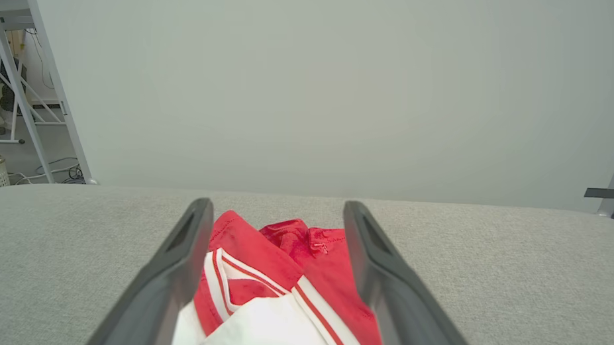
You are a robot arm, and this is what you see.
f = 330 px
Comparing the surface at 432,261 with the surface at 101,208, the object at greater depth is the surface at 101,208.
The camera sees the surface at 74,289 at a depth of 287 mm.
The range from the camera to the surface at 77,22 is 638 mm.
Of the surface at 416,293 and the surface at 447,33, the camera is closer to the surface at 416,293.
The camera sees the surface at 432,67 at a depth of 604 mm.
